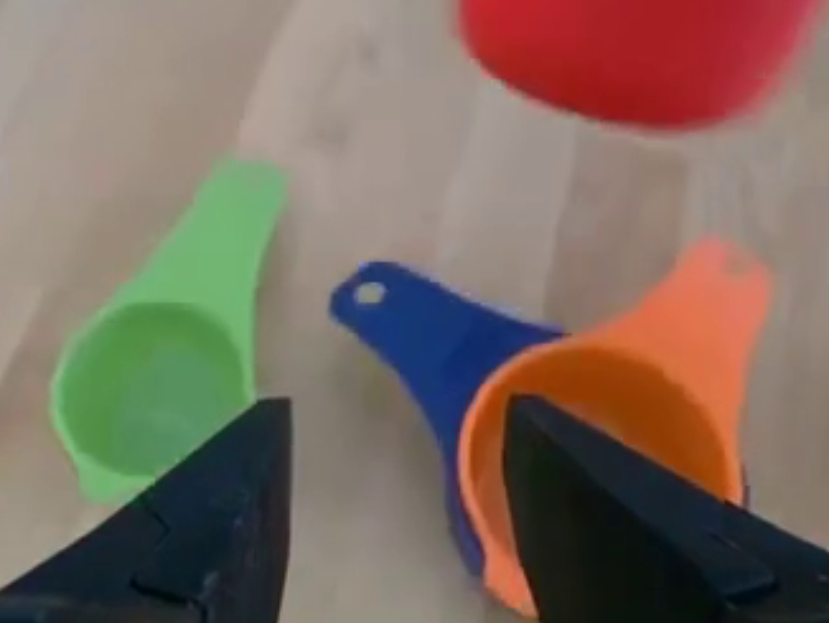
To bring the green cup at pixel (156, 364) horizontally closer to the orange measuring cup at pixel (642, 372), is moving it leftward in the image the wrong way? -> Yes
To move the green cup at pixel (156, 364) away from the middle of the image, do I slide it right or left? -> Left
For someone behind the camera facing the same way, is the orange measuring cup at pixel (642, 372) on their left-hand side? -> No
